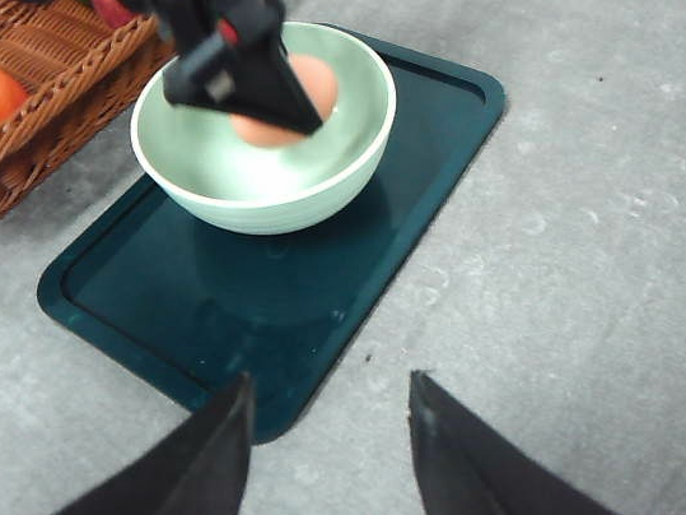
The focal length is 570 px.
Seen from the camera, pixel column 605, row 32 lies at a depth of 15.6 in.
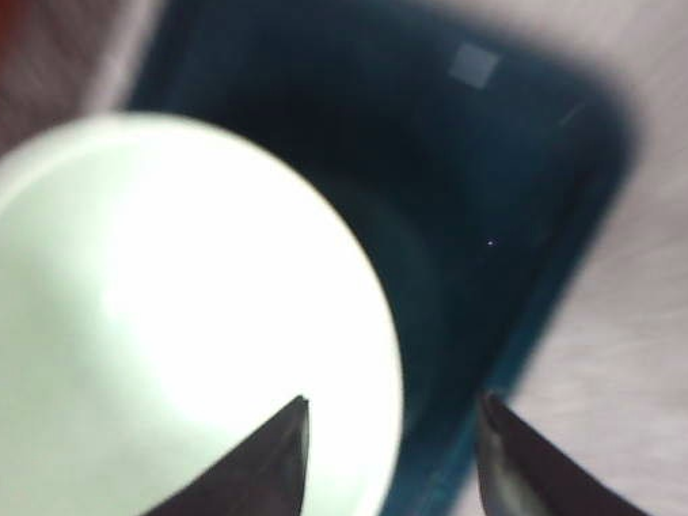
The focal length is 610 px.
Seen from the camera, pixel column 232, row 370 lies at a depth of 8.3 in.
